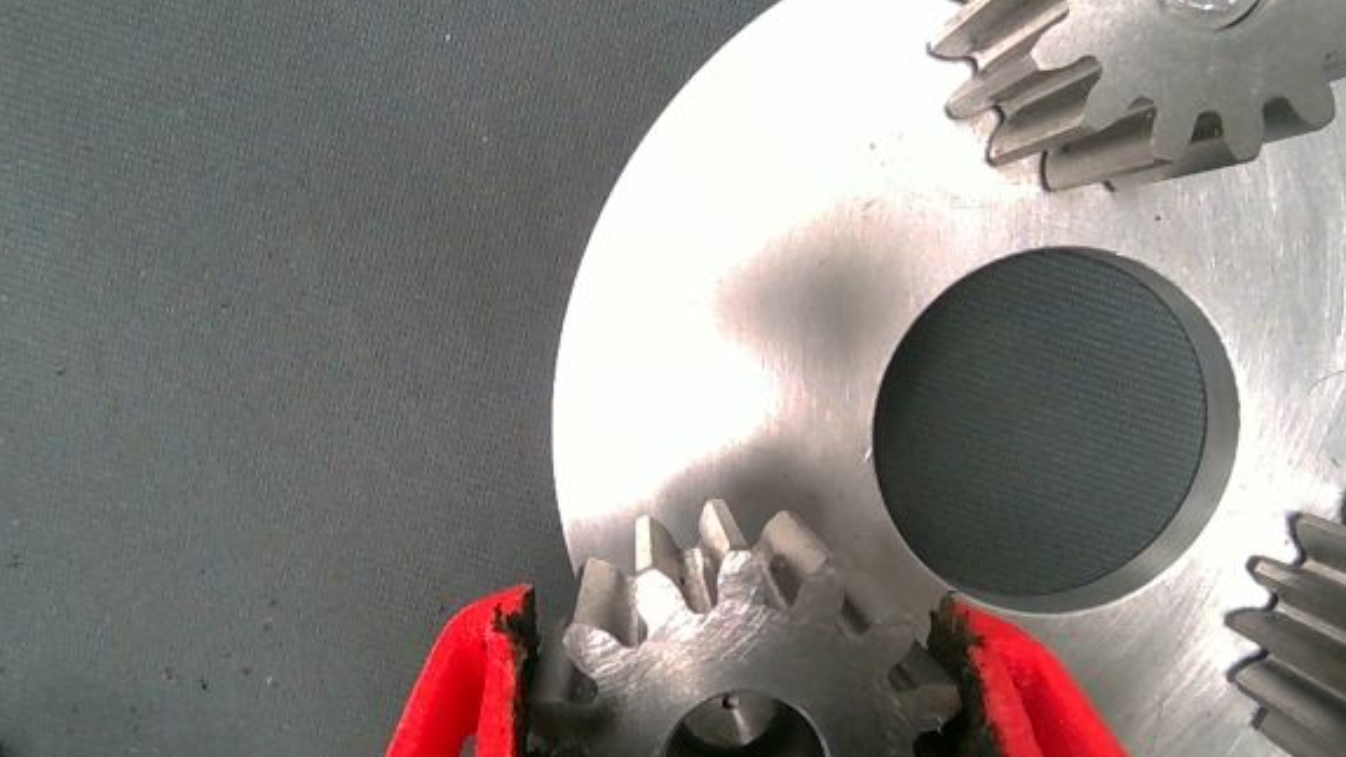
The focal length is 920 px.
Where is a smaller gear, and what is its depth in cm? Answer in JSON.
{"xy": [735, 751], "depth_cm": 8.9}
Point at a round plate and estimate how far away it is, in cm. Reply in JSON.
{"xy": [725, 343], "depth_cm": 12.2}
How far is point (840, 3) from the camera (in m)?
0.117
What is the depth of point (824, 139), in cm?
11.9
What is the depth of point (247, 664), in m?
0.134
